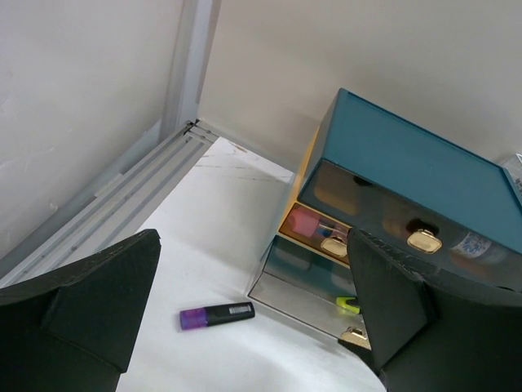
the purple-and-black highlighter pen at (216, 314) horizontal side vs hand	left
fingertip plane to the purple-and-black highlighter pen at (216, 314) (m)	0.071
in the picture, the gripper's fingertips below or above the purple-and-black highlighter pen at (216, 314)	above
